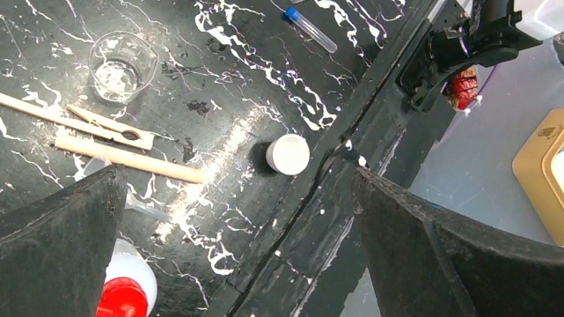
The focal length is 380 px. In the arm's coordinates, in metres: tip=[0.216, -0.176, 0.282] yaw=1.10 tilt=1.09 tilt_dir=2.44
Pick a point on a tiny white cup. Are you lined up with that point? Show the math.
Tiny white cup: pixel (287, 154)
Where the gripper would land if lowered vertically: (135, 182)
Error right in the image ≈ 0.155 m
Error up in the image ≈ 0.032 m
Image right, in the arm's axes = (cos(yaw), sin(yaw)) = (cos(1.10), sin(1.10)) = (0.454, 0.891)
Image up, in the arm's axes = (-sin(yaw), cos(yaw)) = (-0.891, 0.454)
Move = error right · image right + error up · image up = 0.155 · (0.454, 0.891) + 0.032 · (-0.891, 0.454) = (0.042, 0.153) m
Goal = tip + move = (0.216, -0.176) + (0.042, 0.153) = (0.258, -0.023) m
Distance to move = √(0.042² + 0.153²) = 0.159 m
Lined up (within 0.02 m)? 0.159 ≥ 0.02, so no
